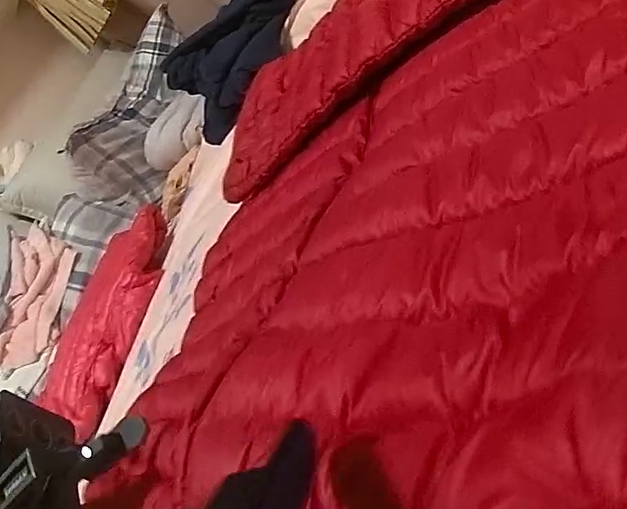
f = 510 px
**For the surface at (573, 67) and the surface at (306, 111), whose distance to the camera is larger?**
The surface at (306, 111).

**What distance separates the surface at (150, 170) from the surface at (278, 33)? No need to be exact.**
61cm.

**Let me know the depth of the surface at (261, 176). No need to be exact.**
37cm.

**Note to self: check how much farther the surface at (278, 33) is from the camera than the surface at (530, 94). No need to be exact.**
61cm.

